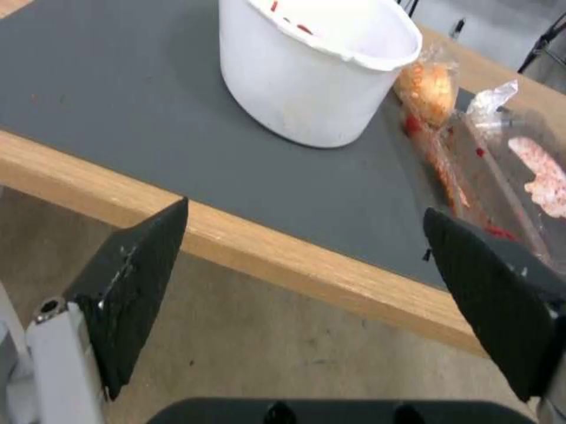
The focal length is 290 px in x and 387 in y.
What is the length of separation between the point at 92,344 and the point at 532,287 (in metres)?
0.11

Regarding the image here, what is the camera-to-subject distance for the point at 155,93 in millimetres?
284

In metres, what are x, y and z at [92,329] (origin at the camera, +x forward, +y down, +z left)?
(0.069, 0.021, 0.045)

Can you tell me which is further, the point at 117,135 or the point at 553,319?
the point at 117,135

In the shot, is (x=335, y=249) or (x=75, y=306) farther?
(x=335, y=249)

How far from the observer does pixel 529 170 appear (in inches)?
16.47

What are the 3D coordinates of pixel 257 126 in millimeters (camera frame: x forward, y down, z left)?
(300, -69, 24)

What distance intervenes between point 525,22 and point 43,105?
142.57 inches

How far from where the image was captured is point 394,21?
1.074 ft

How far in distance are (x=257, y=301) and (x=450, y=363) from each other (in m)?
0.75

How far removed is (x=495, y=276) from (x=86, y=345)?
0.11 meters

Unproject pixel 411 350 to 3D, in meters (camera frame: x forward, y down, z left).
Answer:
(1.056, 0.378, -0.481)

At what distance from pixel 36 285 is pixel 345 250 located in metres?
0.99

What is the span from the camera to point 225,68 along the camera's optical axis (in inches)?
11.51

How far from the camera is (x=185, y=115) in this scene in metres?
0.28

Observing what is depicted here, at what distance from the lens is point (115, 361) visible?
7.4 centimetres

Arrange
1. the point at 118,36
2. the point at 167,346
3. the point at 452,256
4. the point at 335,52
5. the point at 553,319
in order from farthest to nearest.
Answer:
the point at 167,346 → the point at 118,36 → the point at 335,52 → the point at 452,256 → the point at 553,319

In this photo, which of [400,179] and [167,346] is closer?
[400,179]

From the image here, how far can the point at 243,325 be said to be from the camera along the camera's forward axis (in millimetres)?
937

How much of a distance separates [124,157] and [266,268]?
0.446ft

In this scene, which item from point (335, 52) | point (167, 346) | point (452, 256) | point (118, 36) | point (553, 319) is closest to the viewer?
point (553, 319)

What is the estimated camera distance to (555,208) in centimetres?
38.0

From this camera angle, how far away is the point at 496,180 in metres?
0.34
